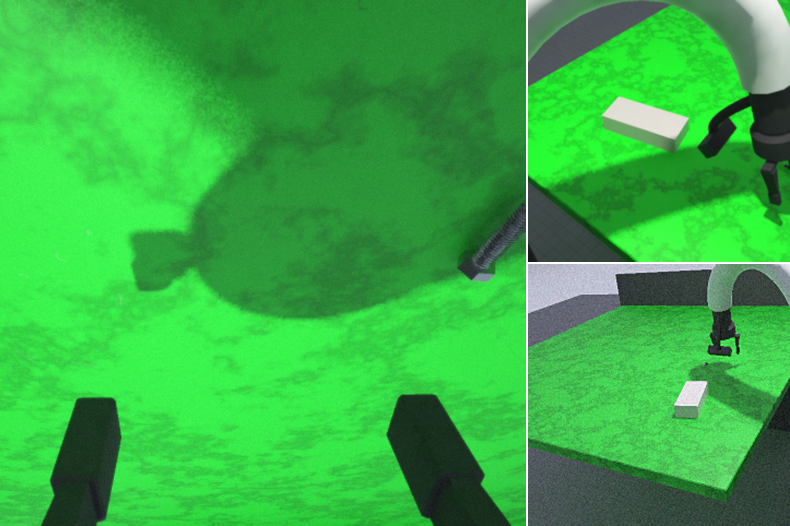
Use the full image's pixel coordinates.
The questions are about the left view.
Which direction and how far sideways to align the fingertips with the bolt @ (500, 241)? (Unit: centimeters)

7.2 cm to the right

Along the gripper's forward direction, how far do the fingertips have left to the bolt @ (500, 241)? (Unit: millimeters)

roughly 40 mm

